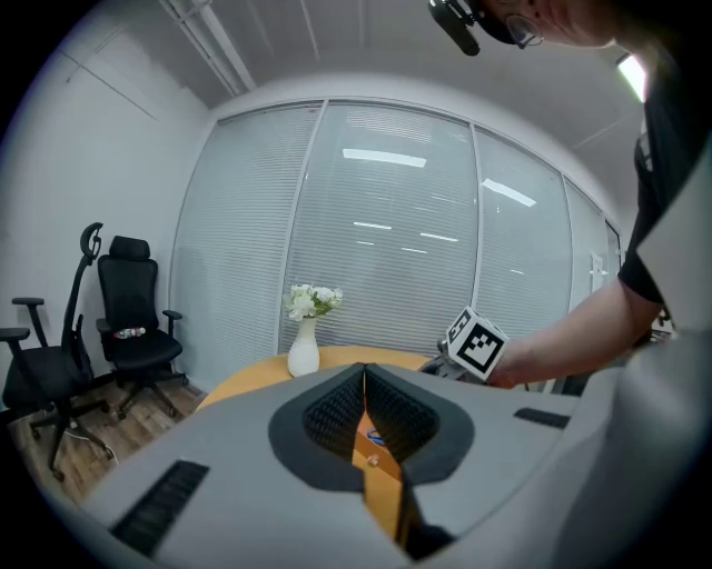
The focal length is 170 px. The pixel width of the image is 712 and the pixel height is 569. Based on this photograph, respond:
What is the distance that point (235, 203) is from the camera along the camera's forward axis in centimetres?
92.9

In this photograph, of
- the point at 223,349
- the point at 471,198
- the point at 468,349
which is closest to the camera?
the point at 468,349

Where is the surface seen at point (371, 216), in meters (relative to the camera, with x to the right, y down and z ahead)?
(0.077, -0.375, 0.897)

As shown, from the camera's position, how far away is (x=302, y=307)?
0.440 metres

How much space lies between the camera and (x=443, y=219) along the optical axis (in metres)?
0.879

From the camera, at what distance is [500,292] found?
2.856ft

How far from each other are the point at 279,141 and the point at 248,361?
1.533 m

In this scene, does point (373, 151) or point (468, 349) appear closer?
point (468, 349)

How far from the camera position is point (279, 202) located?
91.5 cm

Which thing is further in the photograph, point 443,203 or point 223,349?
point 223,349

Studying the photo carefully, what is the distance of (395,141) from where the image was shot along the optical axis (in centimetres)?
88.2

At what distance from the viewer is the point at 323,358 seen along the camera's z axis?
2.168 ft

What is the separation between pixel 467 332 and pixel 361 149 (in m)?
1.153

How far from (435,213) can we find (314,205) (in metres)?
0.704

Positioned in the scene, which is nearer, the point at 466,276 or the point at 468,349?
the point at 468,349

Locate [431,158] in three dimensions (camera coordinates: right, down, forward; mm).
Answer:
(471, -798, 874)

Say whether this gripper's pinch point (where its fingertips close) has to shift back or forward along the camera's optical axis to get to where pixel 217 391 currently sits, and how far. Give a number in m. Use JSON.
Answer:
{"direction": "forward", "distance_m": 0.210}

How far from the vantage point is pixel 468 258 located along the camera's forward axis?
2.872 feet

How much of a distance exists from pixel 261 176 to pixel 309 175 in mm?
347

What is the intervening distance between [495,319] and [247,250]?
1.616m

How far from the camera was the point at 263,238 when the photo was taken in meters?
0.921

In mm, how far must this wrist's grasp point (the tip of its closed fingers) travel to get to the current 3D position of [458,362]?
155

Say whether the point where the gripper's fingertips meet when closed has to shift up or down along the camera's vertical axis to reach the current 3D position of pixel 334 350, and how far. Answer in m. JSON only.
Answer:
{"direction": "down", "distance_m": 0.265}

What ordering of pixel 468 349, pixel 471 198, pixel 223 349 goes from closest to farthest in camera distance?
1. pixel 468 349
2. pixel 471 198
3. pixel 223 349

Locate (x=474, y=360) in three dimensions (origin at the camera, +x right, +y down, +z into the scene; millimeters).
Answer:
(152, 101, 181)

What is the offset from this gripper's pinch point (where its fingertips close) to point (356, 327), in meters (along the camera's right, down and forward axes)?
(-0.011, 0.191, 0.799)

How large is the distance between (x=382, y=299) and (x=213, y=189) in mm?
1459
